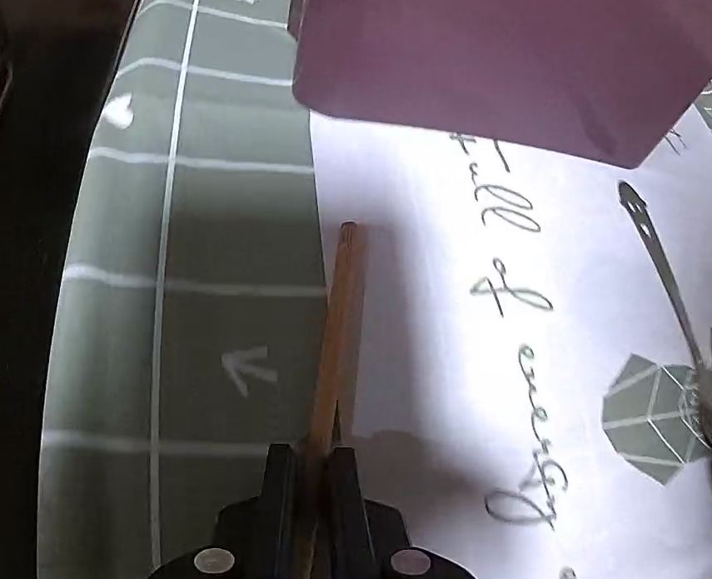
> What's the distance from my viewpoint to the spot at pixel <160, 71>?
0.179 metres
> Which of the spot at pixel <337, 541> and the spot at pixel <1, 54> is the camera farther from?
the spot at pixel <1, 54>
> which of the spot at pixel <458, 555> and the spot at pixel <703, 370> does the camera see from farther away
the spot at pixel <703, 370>
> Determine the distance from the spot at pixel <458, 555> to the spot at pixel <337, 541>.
0.058 metres
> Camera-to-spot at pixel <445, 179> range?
0.191 metres
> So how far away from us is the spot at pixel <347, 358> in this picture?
0.146 metres
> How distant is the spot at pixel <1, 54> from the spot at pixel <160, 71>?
0.072 metres
